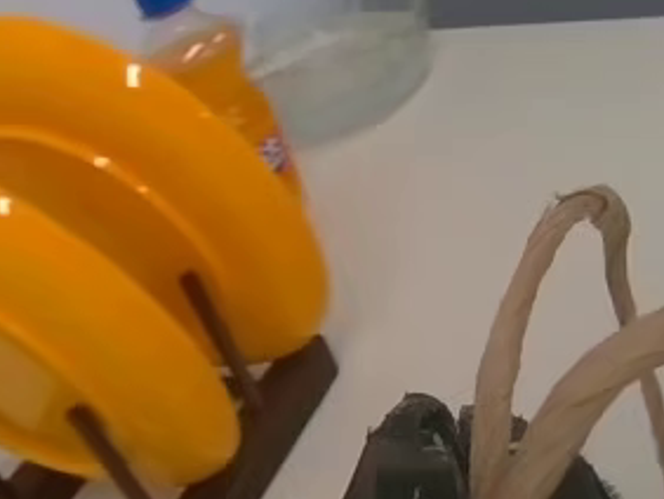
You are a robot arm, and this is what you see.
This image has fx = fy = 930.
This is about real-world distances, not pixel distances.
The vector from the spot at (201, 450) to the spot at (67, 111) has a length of 12.7 cm.
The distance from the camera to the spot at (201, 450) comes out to 33.4 cm.
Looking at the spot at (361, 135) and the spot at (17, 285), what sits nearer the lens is the spot at (17, 285).
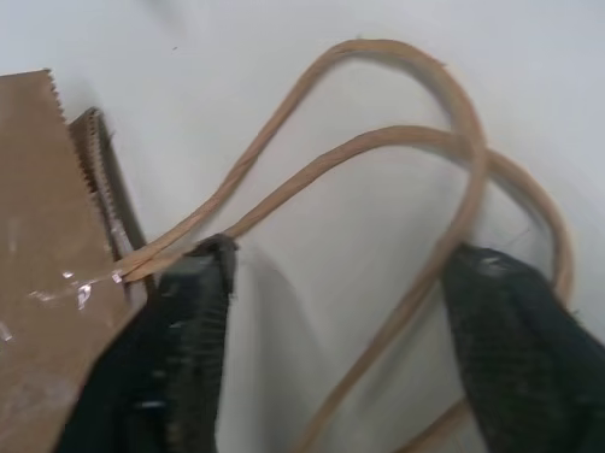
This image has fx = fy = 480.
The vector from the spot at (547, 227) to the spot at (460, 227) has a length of 1.5 cm.
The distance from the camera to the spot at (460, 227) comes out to 9.5 cm.
